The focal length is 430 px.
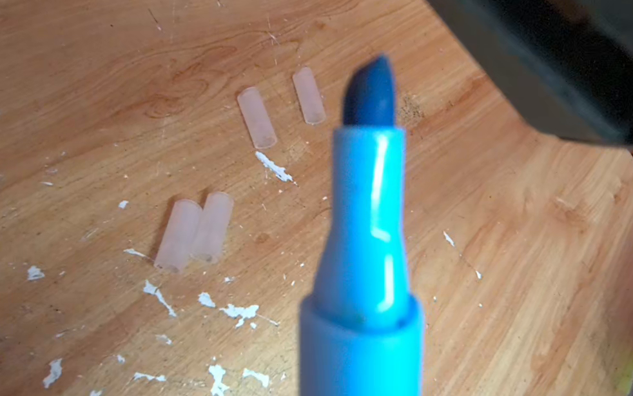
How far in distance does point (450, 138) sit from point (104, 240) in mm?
268

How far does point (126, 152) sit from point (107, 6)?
0.325 feet

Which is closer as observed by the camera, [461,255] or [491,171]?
[461,255]

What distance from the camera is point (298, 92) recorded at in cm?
31.8

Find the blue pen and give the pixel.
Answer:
(366,242)

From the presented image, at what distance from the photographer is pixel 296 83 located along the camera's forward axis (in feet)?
1.04

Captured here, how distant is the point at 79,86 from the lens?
261 mm

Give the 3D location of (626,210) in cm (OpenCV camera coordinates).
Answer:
(31.5, 1.2, 42.2)

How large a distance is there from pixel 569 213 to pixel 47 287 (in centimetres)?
40.0

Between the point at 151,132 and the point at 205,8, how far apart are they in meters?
0.11

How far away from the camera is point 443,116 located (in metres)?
0.37

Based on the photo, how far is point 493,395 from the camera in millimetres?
283

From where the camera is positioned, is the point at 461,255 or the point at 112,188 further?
the point at 461,255

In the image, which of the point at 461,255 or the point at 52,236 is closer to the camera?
the point at 52,236

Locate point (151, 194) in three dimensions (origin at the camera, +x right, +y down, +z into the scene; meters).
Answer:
(-0.092, -0.002, 0.252)

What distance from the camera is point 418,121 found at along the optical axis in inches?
14.02

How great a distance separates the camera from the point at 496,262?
0.33 metres

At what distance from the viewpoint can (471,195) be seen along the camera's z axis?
0.35 metres
